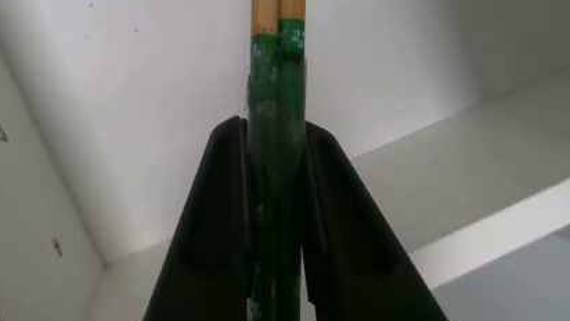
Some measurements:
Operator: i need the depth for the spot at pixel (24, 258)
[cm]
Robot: 18.1 cm
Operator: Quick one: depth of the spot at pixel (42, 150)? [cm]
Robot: 24.8 cm
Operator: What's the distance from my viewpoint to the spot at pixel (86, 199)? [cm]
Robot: 26.4 cm
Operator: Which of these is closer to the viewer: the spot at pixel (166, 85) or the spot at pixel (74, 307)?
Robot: the spot at pixel (74, 307)
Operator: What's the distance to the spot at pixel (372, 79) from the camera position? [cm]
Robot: 27.9 cm
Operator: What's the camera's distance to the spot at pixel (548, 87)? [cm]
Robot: 28.9 cm
